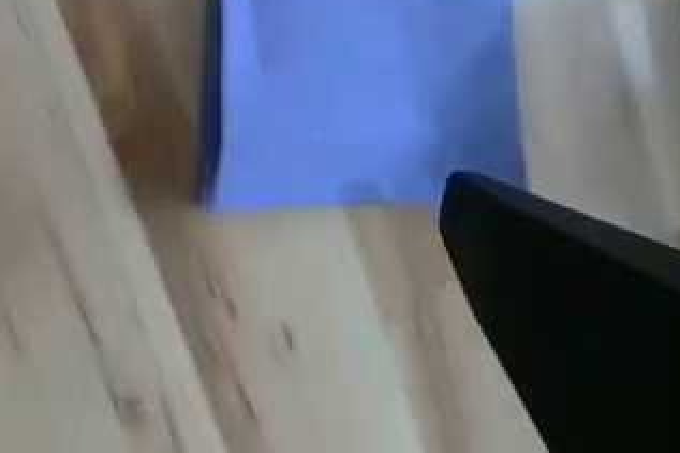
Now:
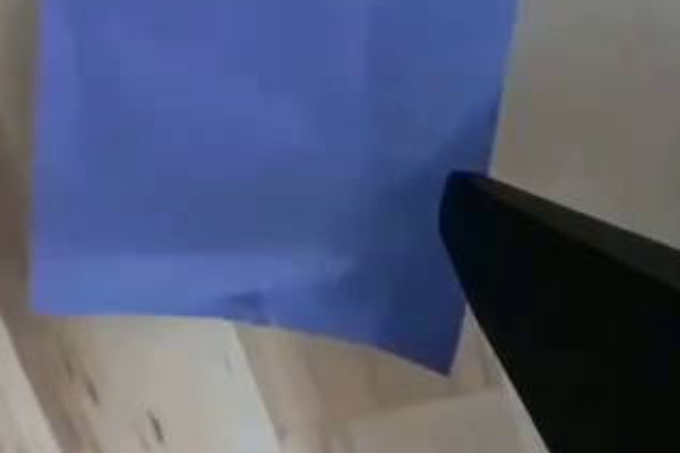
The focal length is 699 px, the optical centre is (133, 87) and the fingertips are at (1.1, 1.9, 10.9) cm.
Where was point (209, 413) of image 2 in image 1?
[329, 306]
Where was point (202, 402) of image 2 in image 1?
[323, 296]
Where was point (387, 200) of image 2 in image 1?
[453, 93]
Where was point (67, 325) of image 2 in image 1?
[210, 240]
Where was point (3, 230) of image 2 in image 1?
[156, 147]
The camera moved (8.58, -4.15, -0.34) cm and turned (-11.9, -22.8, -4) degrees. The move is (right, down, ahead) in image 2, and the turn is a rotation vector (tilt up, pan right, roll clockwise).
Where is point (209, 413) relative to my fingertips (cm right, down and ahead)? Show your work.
In image 1: (329, 306)
Lens distortion: small
Without the rotation = (329, 306) rotated by (11.9, 22.8, 4) degrees = (653, 208)
Disparity in x = 653 - 209 = 444 px
Pixels from centre = 653 - 133 = 520 px
Depth = (focal length * move right - pixels from centre * move ahead) / disparity = (699 * 8.58 - 520 * (-0.34)) / 444 = (5997.42 - (-176.8)) / 444 = 6174.22 / 444 = 13.9 cm
Right of the camera = (x - centre x) * depth / focal length = (209 - 133) * 13.9 / 699 = 1.5 cm
Down from the camera = (y - centre y) * depth / focal length = (413 - 87) * 13.9 / 699 = 6.5 cm
Offset = (right, down, depth) - fingertips = (1.5, 6.5, 13.9) - (1.1, 1.9, 10.9) = (0.4, 4.6, 3.0) cm
Would the fingertips close on that exact spot? no
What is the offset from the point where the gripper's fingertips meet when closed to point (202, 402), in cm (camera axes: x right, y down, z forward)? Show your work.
In image 1: (323, 296)
Lens distortion: small
Without the rotation = (323, 296) rotated by (11.9, 22.8, 4) degrees = (646, 196)
Disparity in x = 646 - 202 = 444 px
Pixels from centre = 646 - 133 = 513 px
Depth = (focal length * move right - pixels from centre * move ahead) / disparity = (699 * 8.58 - 513 * (-0.34)) / 444 = (5997.42 - (-174.42)) / 444 = 6171.84 / 444 = 13.9 cm
Right of the camera = (x - centre x) * depth / focal length = (202 - 133) * 13.9 / 699 = 1.4 cm
Down from the camera = (y - centre y) * depth / focal length = (402 - 87) * 13.9 / 699 = 6.3 cm
Offset = (right, down, depth) - fingertips = (1.4, 6.3, 13.9) - (1.1, 1.9, 10.9) = (0.3, 4.4, 3.0) cm
Would the fingertips close on that exact spot? no
